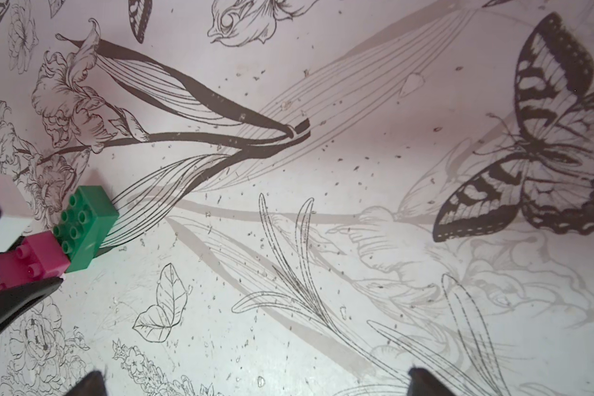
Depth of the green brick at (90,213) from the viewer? ~240 millimetres
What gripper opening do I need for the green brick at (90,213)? ~36 millimetres
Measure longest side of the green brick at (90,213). ~55 millimetres
